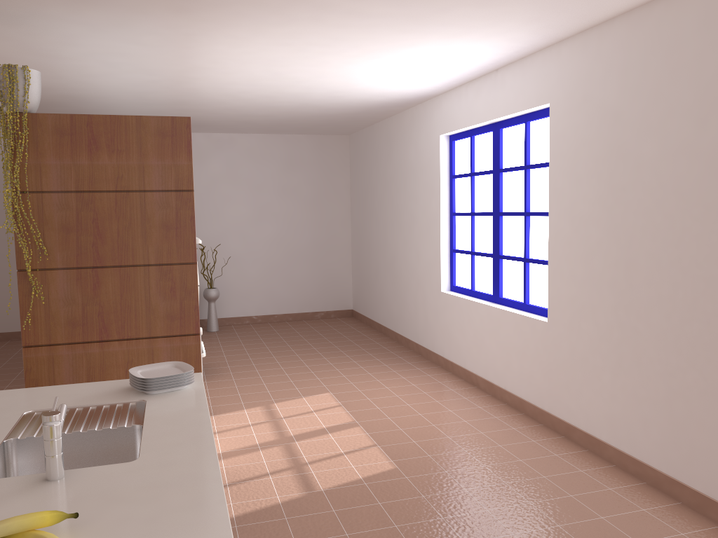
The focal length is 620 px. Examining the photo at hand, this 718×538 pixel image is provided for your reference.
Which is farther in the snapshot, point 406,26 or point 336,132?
point 336,132

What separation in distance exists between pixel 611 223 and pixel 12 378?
5239mm

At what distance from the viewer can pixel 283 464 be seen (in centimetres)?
365

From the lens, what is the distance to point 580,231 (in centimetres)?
376

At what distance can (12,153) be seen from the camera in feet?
10.2

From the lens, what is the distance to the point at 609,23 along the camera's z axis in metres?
3.44

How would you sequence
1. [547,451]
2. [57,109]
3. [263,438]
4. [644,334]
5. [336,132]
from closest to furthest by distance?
1. [644,334]
2. [547,451]
3. [263,438]
4. [57,109]
5. [336,132]

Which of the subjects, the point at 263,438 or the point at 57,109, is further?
the point at 57,109

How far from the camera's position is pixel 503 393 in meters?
4.74

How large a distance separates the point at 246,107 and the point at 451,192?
2.17 meters

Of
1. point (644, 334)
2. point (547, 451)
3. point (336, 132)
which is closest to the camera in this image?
point (644, 334)

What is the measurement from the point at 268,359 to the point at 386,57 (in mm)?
3305

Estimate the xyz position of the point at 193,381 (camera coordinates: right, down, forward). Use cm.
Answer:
(-65, 44, 244)

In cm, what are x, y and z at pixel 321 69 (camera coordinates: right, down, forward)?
(-27, -145, 451)

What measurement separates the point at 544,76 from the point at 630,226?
4.16 feet

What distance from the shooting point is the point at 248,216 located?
8.17 m

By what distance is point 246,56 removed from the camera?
409 cm

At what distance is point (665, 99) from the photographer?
3.08 meters

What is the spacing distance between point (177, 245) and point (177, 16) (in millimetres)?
1200

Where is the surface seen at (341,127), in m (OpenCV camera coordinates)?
(-0.22, -1.75, 7.69)

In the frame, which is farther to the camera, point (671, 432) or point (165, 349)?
point (165, 349)

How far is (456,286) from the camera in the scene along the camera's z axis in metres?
5.67

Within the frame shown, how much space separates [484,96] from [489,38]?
106 cm
